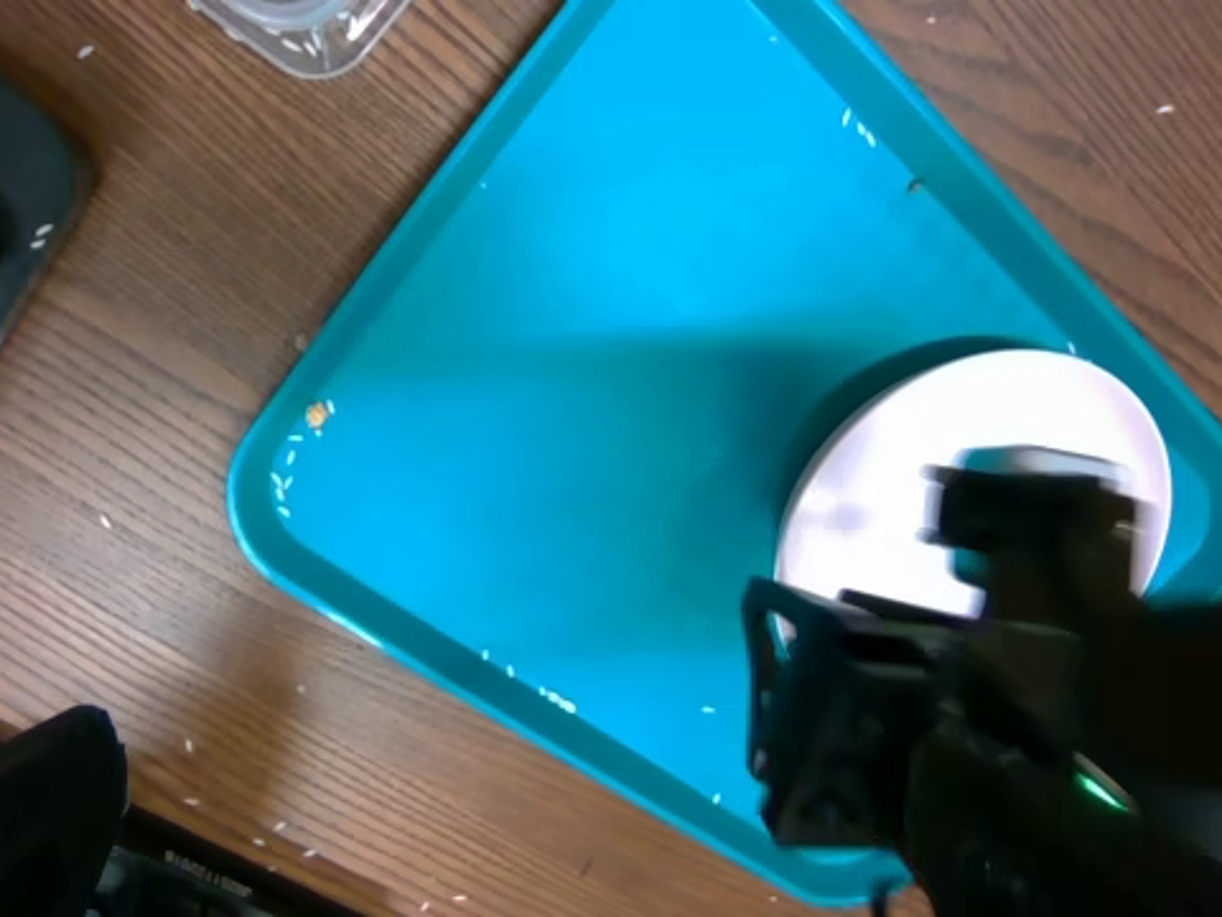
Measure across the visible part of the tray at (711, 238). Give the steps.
Physical size ≈ 30.3 cm
Edge pixels: (552, 747), (991, 175)
Size in the image = √((991 - 552)² + (747 - 175)²) = 721 px
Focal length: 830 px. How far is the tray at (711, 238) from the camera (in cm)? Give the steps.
Depth = focal length × physical size / size in the image = 830 × 30.3 / 721 = 34.9 cm
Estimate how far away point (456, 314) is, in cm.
32.3
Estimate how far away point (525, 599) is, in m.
0.37
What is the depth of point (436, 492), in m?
0.35
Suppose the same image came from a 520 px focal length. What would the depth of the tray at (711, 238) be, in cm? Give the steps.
Depth = focal length × physical size / size in the image = 520 × 30.3 / 721 = 21.9 cm
